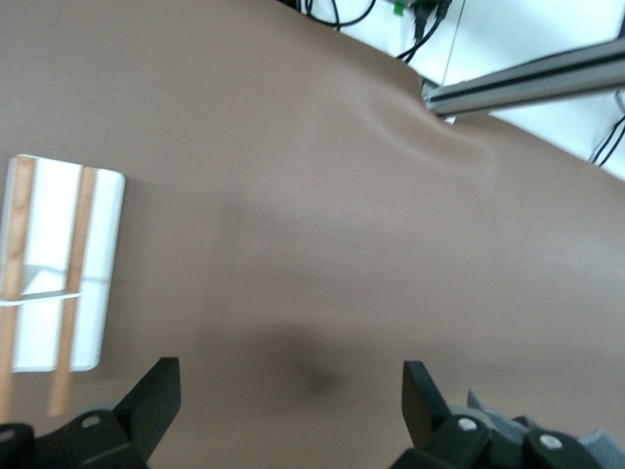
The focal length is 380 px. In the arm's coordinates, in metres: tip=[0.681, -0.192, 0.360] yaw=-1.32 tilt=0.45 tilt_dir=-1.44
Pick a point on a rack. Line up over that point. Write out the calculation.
Rack: pixel (107, 254)
Spot straight below the gripper: (187, 253)
Offset right in the image ≈ -0.090 m
Offset up in the image ≈ 0.008 m
Image right, in the arm's axes = (cos(yaw), sin(yaw)) = (cos(-1.32), sin(-1.32)) = (0.248, -0.969)
Image up, in the arm's axes = (-sin(yaw), cos(yaw)) = (0.969, 0.248)
Move = offset right × image right + offset up × image up = -0.090 × (0.248, -0.969) + 0.008 × (0.969, 0.248) = (-0.015, 0.089) m
New position = tip + move = (0.681, -0.192) + (-0.015, 0.089) = (0.666, -0.103) m
Distance to move = √((-0.015)² + 0.089²) = 0.090 m
Lined up already (within 0.02 m)? 0.090 ≥ 0.02, so no
